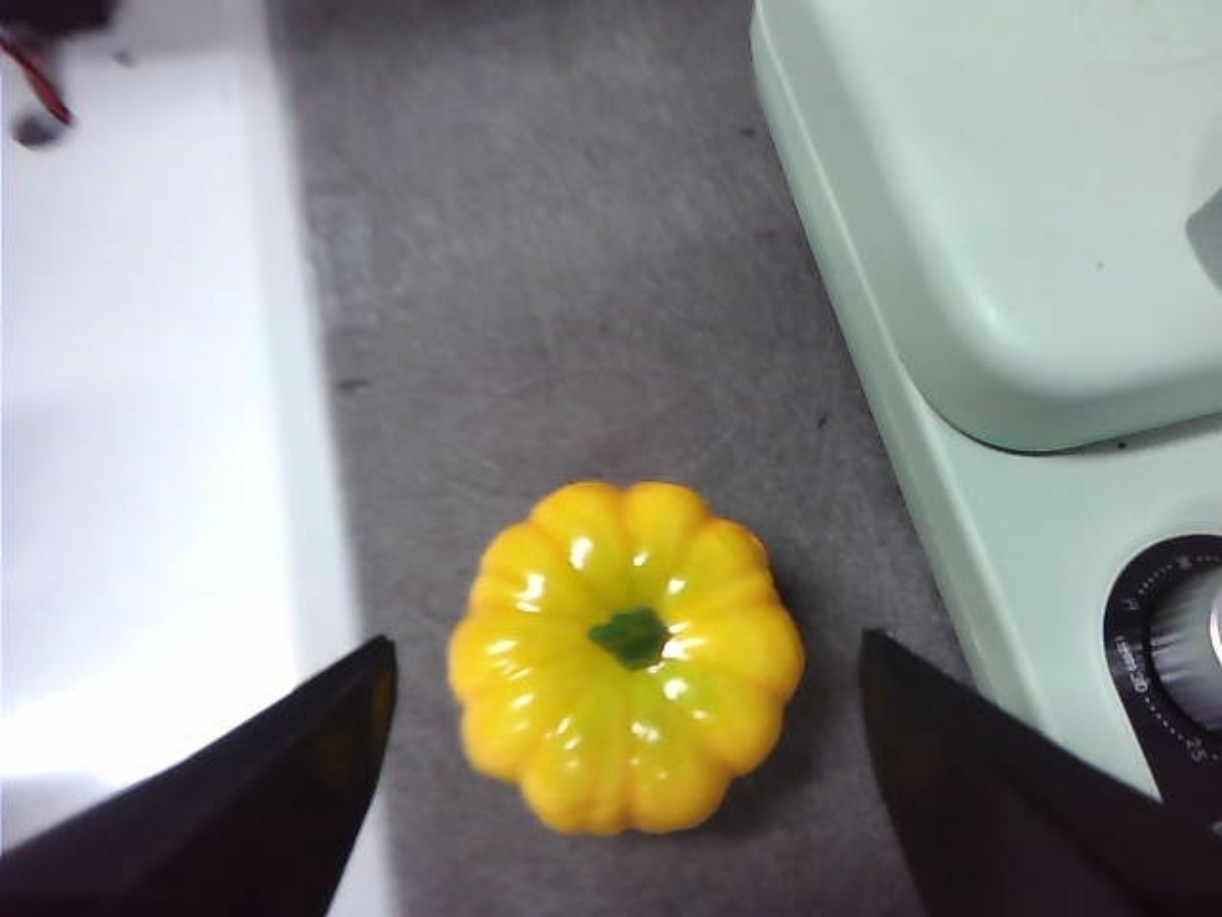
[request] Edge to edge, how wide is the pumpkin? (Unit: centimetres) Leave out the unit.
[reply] 7.5
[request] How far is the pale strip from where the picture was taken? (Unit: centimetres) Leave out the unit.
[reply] 25.2
